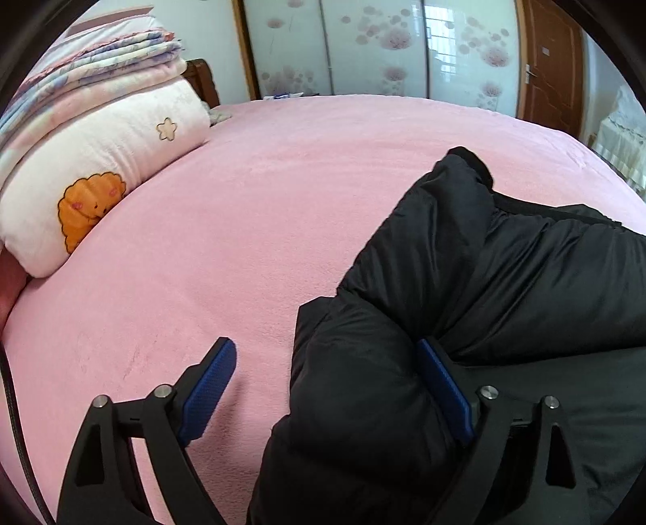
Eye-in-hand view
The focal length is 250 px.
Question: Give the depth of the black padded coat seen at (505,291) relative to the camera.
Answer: 111 millimeters

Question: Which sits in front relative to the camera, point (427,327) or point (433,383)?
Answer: Point (433,383)

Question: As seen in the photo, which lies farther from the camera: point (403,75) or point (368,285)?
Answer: Point (403,75)

